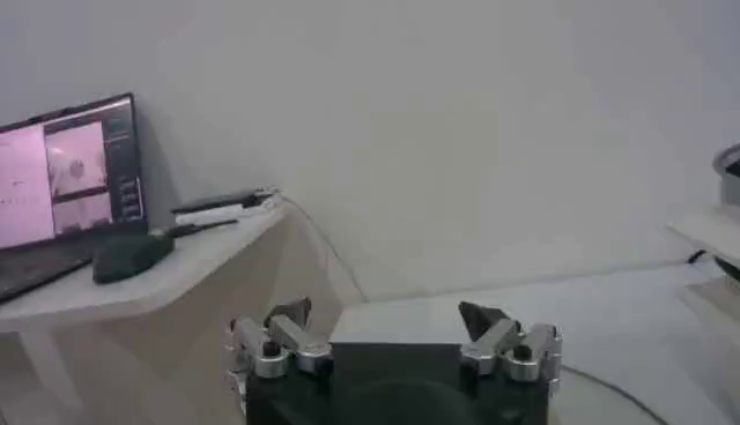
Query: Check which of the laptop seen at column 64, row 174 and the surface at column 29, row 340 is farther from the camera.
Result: The surface at column 29, row 340
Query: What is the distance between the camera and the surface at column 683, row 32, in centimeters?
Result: 50.1cm
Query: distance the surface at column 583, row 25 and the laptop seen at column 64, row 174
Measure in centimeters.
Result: 91.2cm
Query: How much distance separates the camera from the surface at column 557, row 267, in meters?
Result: 0.615m
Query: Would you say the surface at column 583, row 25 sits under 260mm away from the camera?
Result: No
